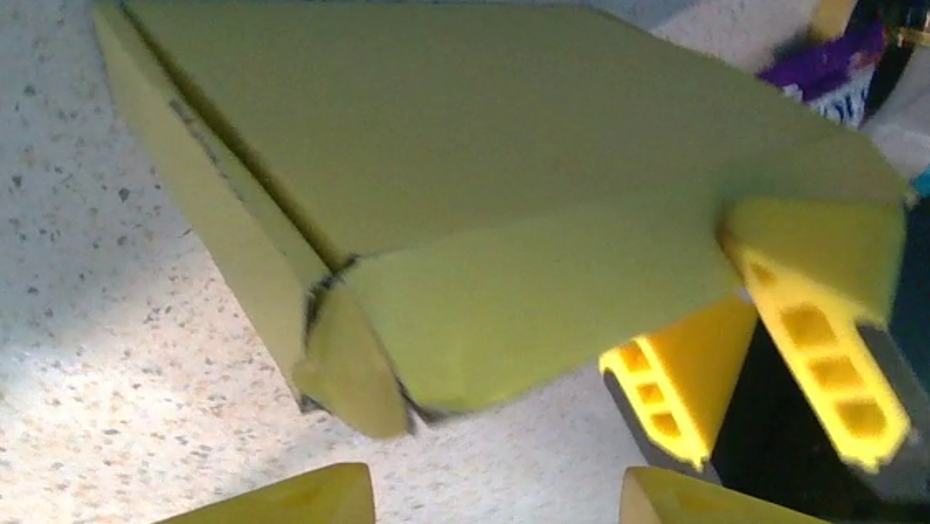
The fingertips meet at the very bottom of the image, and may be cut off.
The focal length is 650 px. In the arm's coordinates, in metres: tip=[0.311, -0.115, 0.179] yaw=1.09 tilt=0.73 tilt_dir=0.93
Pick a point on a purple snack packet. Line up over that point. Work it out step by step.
Purple snack packet: pixel (826, 75)
Where the gripper would land: (143, 154)
Gap right in the picture: about 0.395 m
Gap up in the picture: about -0.049 m (measured parallel to the ground, though from here the point appears above the landing spot)
Picture right, in the arm's axes = (cos(yaw), sin(yaw)) = (cos(1.09), sin(1.09)) = (0.462, 0.887)
Picture up, in the arm's axes = (-sin(yaw), cos(yaw)) = (-0.887, 0.462)
Move = gap right * picture right + gap up * picture up = 0.395 * (0.462, 0.887) + (-0.049) * (-0.887, 0.462) = (0.226, 0.328) m
New position = tip + move = (0.311, -0.115) + (0.226, 0.328) = (0.537, 0.213) m
Distance to move = sqrt(0.226^2 + 0.328^2) = 0.398 m
Lined up before moving (within 0.02 m)? 0.398 >= 0.02, so no
